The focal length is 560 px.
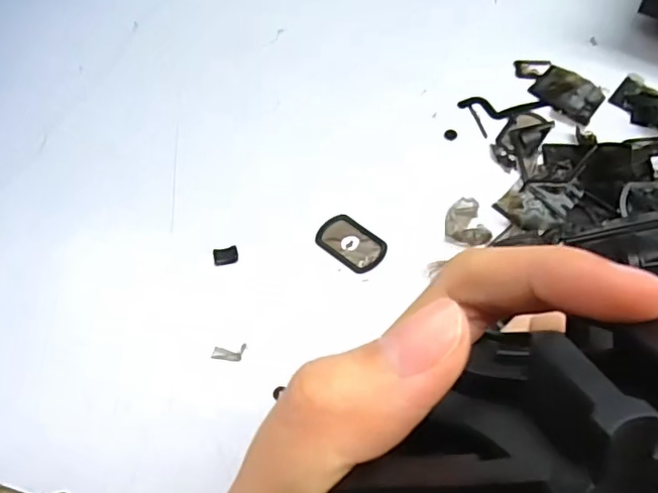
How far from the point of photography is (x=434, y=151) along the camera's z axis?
224 millimetres

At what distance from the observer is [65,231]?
205 mm

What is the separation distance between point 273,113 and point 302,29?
5.1 centimetres

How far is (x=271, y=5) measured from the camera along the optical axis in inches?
10.62

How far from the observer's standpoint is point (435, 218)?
0.678 feet

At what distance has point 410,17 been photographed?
0.263 metres

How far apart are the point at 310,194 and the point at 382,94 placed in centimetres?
6.0

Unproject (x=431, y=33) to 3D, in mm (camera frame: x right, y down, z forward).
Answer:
(47, -95, 258)

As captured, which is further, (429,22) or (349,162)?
(429,22)

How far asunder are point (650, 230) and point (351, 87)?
0.129m

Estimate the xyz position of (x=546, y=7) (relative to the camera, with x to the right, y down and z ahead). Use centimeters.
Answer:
(10.1, -11.0, 26.5)

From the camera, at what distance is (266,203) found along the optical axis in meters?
0.210

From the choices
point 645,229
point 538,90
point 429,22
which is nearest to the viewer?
point 645,229

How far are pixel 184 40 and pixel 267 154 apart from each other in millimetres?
75

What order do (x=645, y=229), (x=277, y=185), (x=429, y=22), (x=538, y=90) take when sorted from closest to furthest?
(x=645, y=229) < (x=277, y=185) < (x=538, y=90) < (x=429, y=22)

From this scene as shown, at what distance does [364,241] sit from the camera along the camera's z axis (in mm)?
201

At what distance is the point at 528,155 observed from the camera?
22.0cm

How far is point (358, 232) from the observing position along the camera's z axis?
0.665ft

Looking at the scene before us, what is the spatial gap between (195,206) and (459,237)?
0.097 meters

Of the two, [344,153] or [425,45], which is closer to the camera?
[344,153]

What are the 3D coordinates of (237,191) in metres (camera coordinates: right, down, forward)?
(-0.033, -0.020, 0.214)

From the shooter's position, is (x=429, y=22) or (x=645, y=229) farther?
(x=429, y=22)

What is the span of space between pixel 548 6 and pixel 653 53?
0.169 ft
